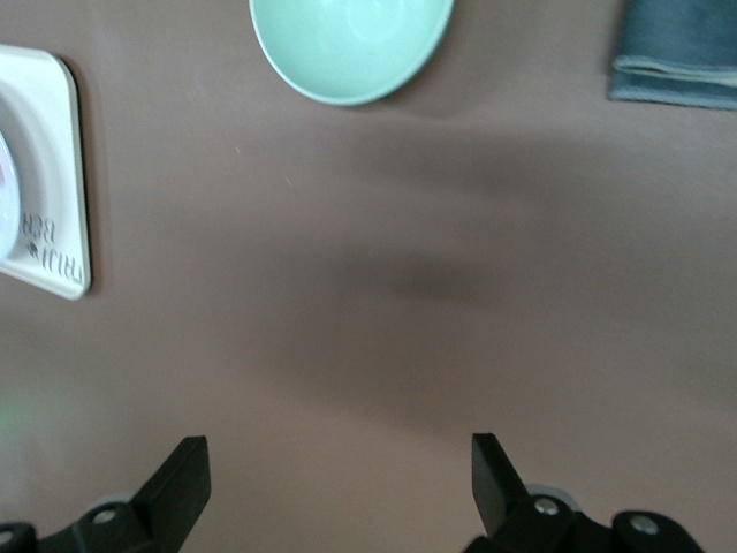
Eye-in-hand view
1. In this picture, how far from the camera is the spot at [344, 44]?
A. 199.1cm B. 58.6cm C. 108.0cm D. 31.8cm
D. 31.8cm
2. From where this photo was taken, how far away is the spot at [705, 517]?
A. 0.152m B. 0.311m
B. 0.311m
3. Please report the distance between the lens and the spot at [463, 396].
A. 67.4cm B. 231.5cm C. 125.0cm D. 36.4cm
D. 36.4cm
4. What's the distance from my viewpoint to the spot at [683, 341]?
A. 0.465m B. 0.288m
B. 0.288m
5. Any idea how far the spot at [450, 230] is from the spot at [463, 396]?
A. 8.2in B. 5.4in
B. 5.4in
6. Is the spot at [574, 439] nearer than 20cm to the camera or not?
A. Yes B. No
B. No
